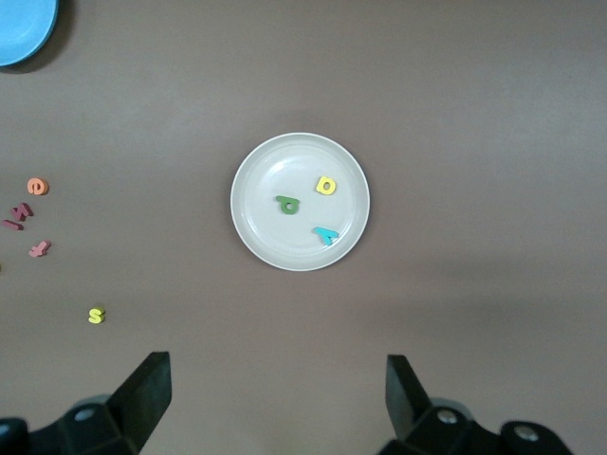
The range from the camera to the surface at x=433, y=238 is 547mm.
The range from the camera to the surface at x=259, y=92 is 524mm.
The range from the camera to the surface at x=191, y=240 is 563mm.
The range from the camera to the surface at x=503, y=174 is 530mm.
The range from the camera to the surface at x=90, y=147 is 545mm.
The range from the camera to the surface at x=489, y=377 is 578mm.
